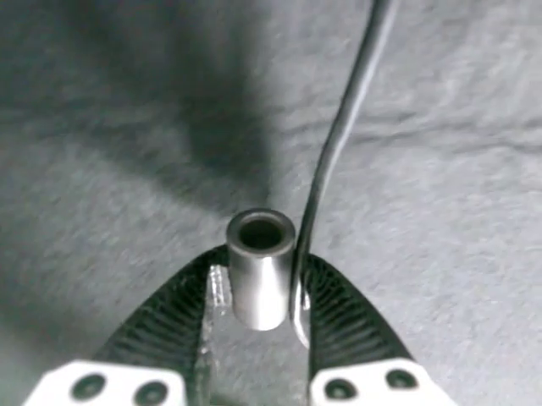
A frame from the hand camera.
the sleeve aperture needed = 1.9 cm
